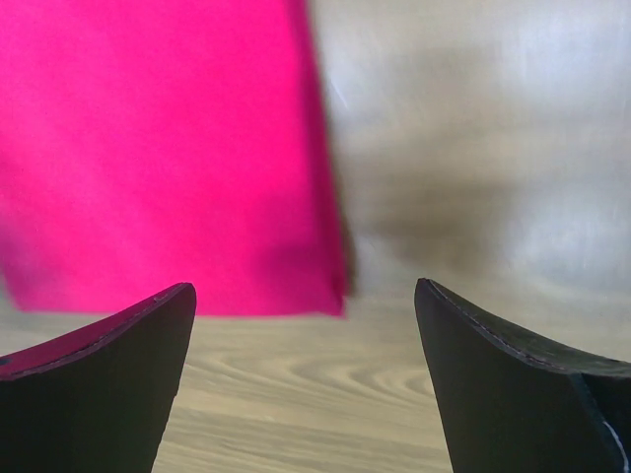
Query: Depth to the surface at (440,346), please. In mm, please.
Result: 120
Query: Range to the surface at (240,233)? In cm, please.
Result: 19
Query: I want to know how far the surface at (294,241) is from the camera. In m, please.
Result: 0.19
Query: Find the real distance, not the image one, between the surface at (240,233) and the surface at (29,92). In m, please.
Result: 0.14
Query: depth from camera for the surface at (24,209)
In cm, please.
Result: 23
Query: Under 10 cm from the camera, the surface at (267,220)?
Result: no
